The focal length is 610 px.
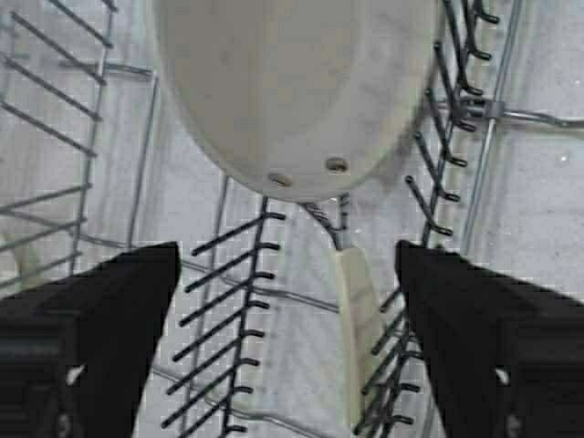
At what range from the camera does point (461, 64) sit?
297 millimetres
